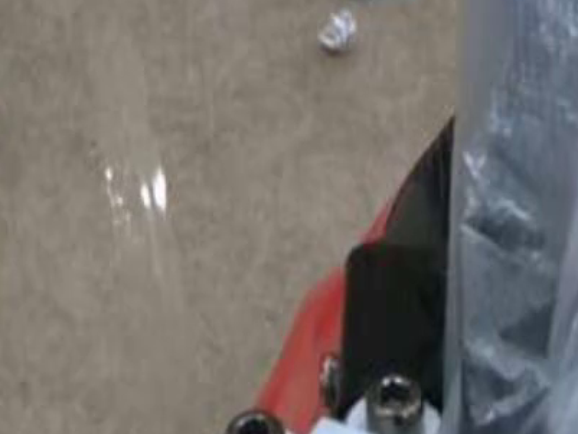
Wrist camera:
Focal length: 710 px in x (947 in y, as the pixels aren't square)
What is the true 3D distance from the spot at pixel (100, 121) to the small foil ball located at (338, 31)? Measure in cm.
I'd say 20.0 cm.
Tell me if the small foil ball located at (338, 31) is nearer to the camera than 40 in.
yep
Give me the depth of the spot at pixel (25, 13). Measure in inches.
The camera is 24.7 in from the spot at pixel (25, 13).
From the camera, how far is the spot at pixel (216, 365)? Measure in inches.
That's 19.1 in.
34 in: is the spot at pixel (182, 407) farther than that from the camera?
nope
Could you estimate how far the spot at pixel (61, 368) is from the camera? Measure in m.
Roughly 0.485 m.
